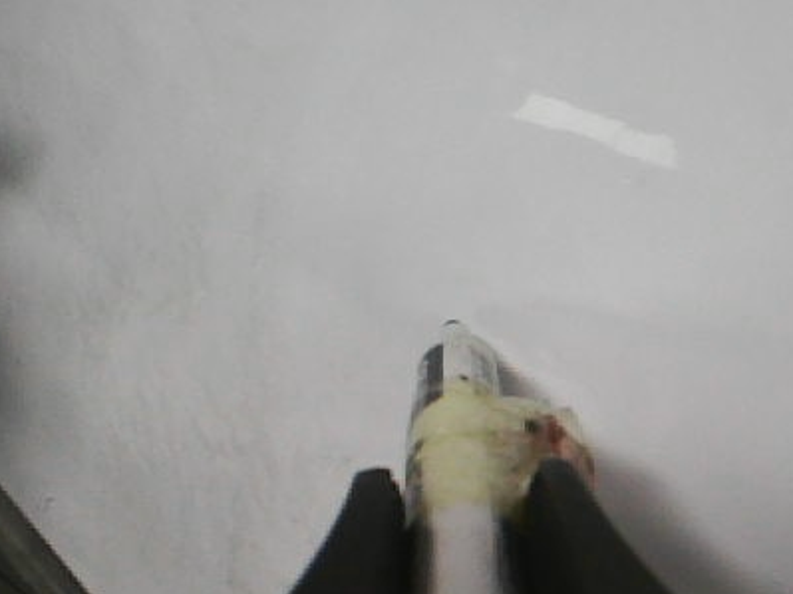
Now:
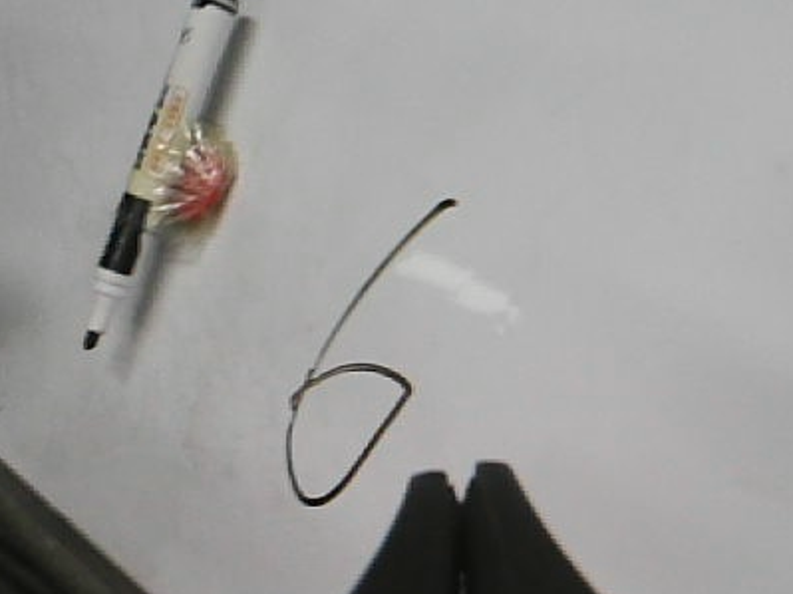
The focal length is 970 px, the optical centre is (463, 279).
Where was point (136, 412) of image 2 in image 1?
[176, 529]
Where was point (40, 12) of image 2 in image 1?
[27, 27]
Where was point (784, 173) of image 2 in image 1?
out of view
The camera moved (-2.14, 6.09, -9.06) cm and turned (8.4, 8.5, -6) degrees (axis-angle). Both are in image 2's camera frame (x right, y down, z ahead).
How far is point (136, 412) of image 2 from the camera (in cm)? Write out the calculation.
Match in image 1: (176, 529)
Lens distortion: small
Without the rotation = (176, 529) rotated by (-8.4, -8.5, 6) degrees = (-44, 665)
Parallax in y = 665 - 412 = 253 px
Pixels from centre = 665 - 279 = 386 px
Depth = (focal length · move down - pixels from centre · move ahead) / parallax = (970 · 6.09 - 386 · (-9.06)) / 253 = (5907.3 - (-3497.16)) / 253 = 9404.46 / 253 = 37.2 cm
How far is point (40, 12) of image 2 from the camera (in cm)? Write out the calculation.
Match in image 1: (27, 27)
Lens distortion: small
Without the rotation = (27, 27) rotated by (-8.4, -8.5, 6) degrees = (-118, 107)
Parallax in x = -118 - 40 = -158 px
Pixels from centre = -118 - 463 = -581 px
Depth = (focal length · move right - pixels from centre · move ahead) / parallax = (970 · (-2.14) - (-581) · (-9.06)) / (-158) = (-2075.8 - 5263.86) / (-158) = -7339.66 / (-158) = 46.5 cm
